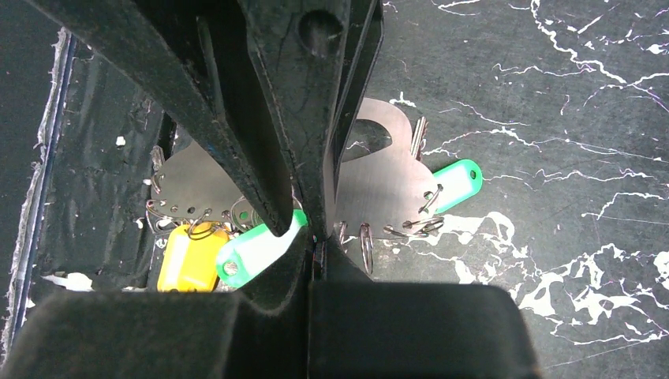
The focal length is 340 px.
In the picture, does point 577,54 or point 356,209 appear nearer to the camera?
point 356,209

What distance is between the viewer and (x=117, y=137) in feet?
0.68

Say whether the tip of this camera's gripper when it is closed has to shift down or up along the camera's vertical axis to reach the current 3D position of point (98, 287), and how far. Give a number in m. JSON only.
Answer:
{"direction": "down", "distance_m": 0.040}

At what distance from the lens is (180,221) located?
19.3 centimetres

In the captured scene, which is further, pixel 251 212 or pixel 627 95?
pixel 627 95

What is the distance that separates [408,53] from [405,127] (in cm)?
4.9

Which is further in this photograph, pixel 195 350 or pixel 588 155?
pixel 588 155

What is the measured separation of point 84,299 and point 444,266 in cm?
20.2

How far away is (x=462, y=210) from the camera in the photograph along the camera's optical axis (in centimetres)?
21.0

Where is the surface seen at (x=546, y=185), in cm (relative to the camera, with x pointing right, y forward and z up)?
(13.1, 21.1, 0.5)

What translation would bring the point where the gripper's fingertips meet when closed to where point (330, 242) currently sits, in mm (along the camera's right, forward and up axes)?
(6, -30, 0)

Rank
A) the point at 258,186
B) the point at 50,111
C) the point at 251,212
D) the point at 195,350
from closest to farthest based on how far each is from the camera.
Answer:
1. the point at 195,350
2. the point at 258,186
3. the point at 251,212
4. the point at 50,111

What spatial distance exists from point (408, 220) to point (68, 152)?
20.7 centimetres

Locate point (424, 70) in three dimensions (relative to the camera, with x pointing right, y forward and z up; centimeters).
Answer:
(5.5, 20.9, 7.5)

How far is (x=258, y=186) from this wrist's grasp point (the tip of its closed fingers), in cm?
5.4

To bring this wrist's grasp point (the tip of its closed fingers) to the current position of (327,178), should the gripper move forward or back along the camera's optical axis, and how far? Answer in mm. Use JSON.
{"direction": "back", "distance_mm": 47}

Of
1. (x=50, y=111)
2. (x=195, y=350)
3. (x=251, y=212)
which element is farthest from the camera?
(x=50, y=111)

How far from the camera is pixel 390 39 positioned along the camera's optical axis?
0.685ft

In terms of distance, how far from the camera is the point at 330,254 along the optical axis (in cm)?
10.6

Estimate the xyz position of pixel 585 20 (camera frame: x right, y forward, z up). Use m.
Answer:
(0.157, 0.211, 0.107)

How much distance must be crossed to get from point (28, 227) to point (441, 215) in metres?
0.25

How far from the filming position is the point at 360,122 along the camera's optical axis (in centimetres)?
20.7

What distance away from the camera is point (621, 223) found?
8.36 inches

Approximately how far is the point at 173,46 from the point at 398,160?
0.14m

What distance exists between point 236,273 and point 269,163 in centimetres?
6.6

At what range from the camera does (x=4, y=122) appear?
0.20m

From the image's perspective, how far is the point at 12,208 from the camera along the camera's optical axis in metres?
0.20
